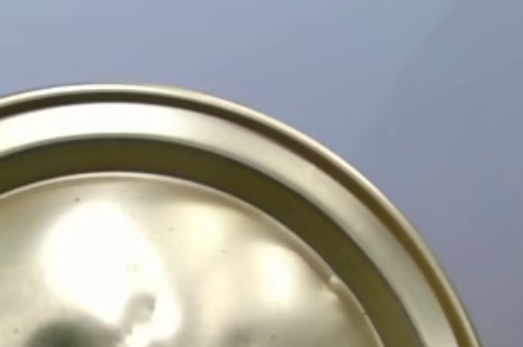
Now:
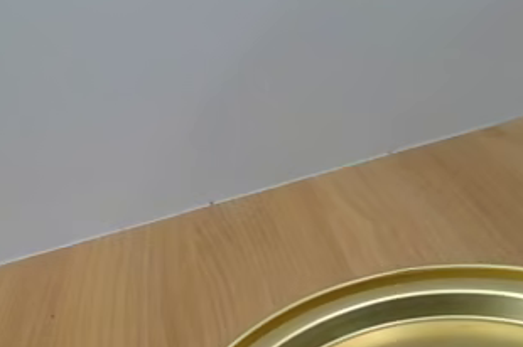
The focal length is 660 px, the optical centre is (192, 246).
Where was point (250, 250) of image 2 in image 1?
out of view
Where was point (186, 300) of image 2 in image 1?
out of view
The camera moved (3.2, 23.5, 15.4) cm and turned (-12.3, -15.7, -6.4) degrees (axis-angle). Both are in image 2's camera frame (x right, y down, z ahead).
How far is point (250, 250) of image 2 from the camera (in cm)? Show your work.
Match in image 1: out of view, so can't triangulate
Depth: about 43.0 cm
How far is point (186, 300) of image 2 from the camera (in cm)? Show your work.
Match in image 1: out of view, so can't triangulate
Depth: about 40.1 cm
